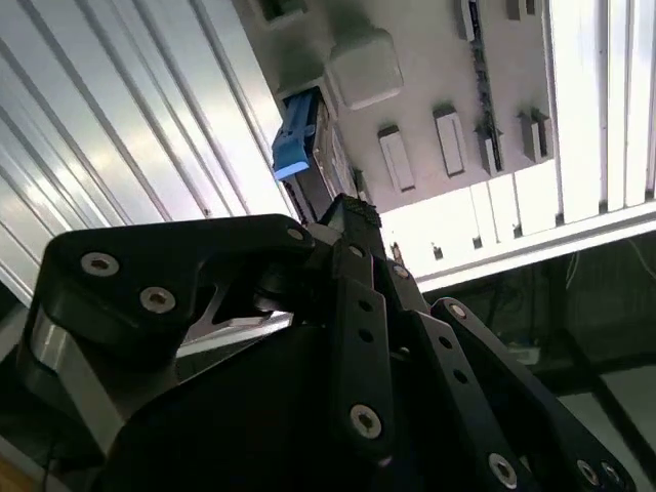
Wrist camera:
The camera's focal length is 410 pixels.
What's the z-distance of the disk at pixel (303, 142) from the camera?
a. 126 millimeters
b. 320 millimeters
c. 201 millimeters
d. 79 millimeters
c. 201 millimeters
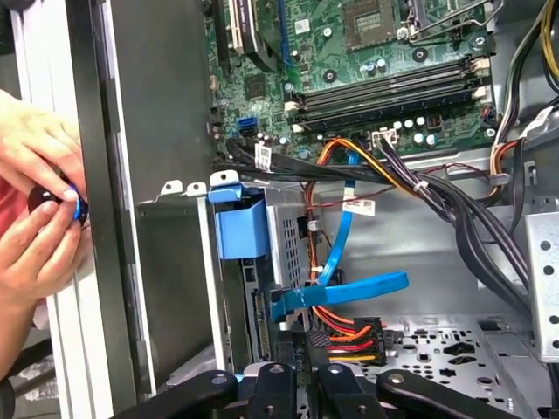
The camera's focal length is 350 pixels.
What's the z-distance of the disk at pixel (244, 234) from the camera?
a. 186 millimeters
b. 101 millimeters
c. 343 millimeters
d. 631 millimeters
a. 186 millimeters
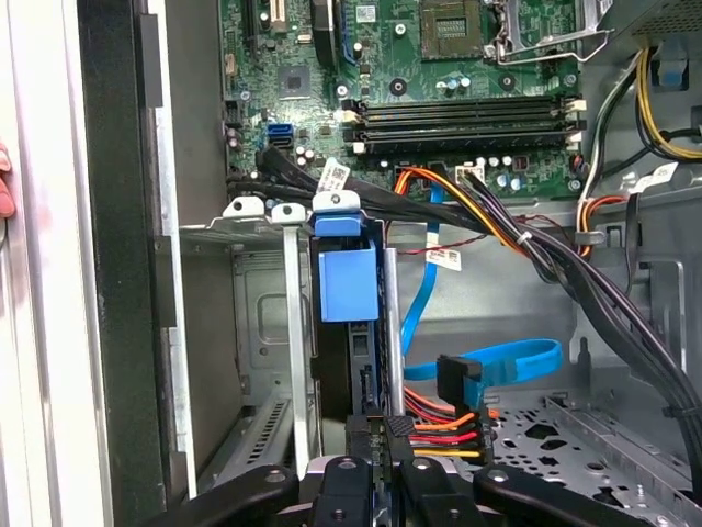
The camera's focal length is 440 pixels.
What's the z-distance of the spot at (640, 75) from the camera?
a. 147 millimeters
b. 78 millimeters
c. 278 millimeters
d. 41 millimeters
c. 278 millimeters
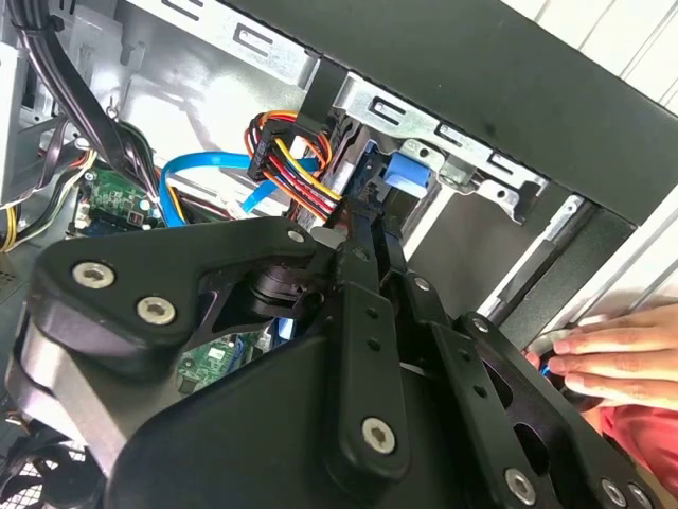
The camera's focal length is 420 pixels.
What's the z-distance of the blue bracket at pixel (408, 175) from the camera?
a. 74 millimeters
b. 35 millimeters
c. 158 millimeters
c. 158 millimeters
